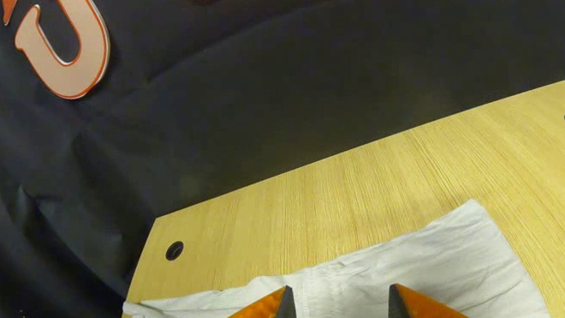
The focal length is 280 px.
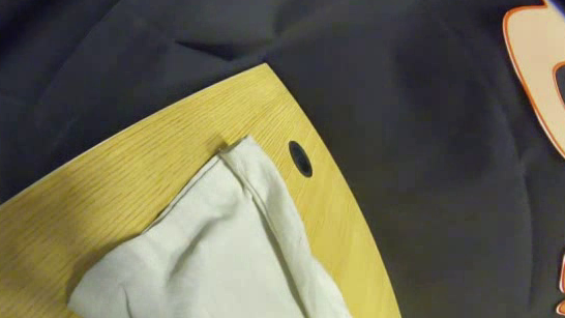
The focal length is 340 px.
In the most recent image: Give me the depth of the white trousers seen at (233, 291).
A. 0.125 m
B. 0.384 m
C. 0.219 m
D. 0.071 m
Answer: C.
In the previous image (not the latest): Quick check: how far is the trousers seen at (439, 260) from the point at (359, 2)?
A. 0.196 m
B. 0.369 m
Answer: B.
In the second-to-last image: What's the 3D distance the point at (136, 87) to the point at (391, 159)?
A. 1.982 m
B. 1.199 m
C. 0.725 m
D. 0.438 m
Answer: D.
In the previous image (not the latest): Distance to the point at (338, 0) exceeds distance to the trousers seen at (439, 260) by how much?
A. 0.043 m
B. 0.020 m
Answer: A.
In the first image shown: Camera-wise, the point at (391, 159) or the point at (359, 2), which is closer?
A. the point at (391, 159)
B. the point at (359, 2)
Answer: B.
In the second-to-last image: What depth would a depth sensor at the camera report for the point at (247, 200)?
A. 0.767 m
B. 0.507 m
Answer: B.
